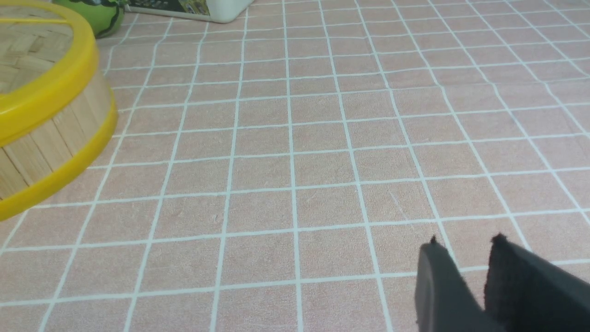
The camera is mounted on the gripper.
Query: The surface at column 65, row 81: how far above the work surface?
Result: 68 millimetres
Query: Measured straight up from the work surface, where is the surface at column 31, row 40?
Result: 84 millimetres
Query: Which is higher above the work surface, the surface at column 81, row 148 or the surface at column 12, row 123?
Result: the surface at column 12, row 123
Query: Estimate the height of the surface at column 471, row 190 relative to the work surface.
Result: 0 millimetres
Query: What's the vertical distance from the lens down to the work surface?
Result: 217 millimetres
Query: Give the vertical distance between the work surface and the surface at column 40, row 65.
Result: 78 millimetres
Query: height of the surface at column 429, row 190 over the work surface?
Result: 0 millimetres
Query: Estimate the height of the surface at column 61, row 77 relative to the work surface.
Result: 73 millimetres
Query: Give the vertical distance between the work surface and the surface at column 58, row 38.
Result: 80 millimetres
